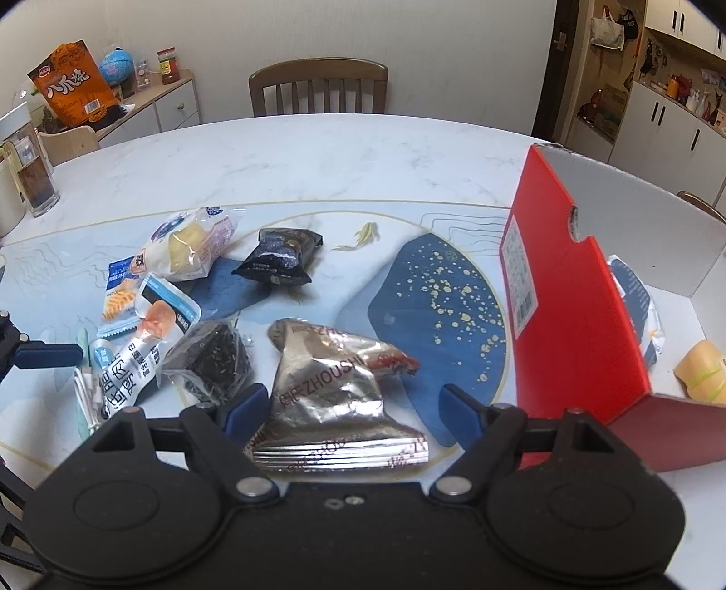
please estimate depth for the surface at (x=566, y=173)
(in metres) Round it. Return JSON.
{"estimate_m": 0.22}
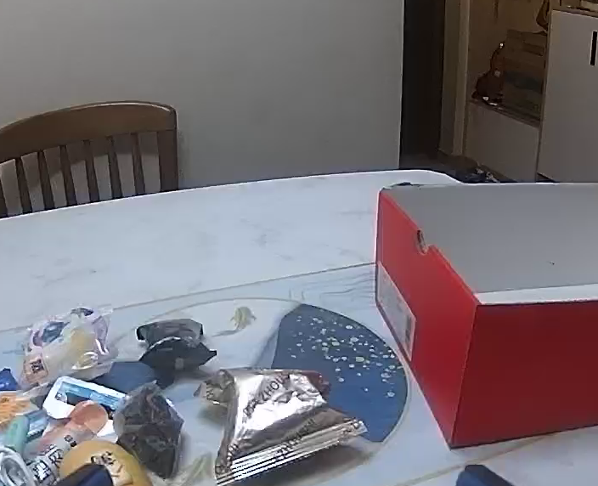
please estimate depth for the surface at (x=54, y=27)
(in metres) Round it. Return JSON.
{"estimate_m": 1.27}
